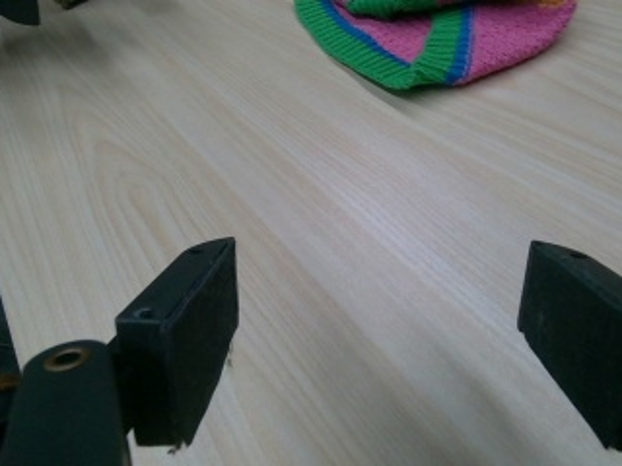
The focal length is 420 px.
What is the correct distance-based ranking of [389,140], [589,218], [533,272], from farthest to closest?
[389,140] > [589,218] > [533,272]

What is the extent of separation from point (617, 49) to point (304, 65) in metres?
0.156

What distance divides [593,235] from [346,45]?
0.161m

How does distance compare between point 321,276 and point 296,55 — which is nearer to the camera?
point 321,276

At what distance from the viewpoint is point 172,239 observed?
0.186 m

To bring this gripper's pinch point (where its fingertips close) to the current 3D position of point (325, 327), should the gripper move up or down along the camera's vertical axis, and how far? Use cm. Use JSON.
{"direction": "down", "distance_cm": 2.6}

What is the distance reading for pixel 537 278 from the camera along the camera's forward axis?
0.287 ft

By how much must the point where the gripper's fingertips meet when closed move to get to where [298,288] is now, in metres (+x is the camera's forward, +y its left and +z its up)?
(0.045, 0.020, -0.014)

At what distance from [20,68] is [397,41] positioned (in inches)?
10.84

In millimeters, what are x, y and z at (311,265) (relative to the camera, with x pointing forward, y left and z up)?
(161, -1, -12)

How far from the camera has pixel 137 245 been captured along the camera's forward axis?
0.620 feet

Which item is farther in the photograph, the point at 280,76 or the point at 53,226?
the point at 280,76

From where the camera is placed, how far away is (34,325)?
0.177m

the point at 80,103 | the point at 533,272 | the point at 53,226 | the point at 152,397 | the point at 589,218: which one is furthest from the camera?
the point at 80,103

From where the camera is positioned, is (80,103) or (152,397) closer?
(152,397)

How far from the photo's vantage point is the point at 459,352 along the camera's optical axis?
12.8cm

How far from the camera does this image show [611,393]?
0.066 m

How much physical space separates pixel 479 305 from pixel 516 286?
14 millimetres

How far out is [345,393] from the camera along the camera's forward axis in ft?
0.428

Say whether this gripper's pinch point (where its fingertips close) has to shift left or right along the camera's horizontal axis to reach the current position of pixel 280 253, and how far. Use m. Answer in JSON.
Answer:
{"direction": "left", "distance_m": 0.028}

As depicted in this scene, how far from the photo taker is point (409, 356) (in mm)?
132

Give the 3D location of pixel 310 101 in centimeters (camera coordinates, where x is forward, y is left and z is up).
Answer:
(21.8, 0.0, 6.8)

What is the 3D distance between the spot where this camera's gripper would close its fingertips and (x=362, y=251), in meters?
0.047

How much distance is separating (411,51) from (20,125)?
24.0 centimetres

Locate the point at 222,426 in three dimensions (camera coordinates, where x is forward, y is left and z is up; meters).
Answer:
(0.135, 0.028, -0.061)

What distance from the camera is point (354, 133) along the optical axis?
0.197 m

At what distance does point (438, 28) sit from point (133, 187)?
17.5 cm
